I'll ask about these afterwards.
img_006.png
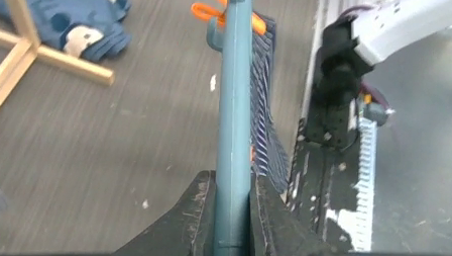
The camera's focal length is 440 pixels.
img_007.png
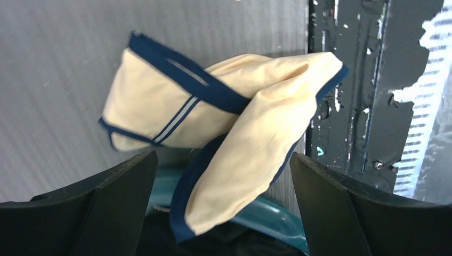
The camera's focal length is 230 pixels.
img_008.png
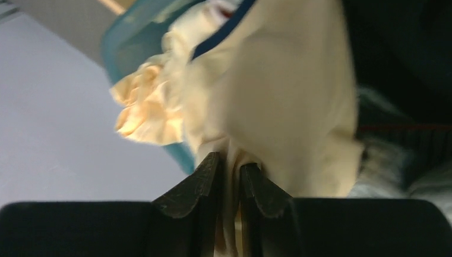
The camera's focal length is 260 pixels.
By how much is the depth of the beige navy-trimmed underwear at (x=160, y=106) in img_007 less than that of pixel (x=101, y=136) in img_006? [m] 0.452m
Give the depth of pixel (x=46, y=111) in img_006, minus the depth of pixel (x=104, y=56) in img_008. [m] 0.438m
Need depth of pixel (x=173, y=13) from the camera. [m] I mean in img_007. 0.194m
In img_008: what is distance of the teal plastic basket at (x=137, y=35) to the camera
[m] 0.200m
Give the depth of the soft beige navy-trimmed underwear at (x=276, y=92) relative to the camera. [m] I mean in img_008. 0.125m
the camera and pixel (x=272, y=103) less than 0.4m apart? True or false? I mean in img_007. true
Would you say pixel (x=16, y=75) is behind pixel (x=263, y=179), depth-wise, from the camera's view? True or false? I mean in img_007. true
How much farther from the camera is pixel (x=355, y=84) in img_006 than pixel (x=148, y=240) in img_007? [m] 0.453m
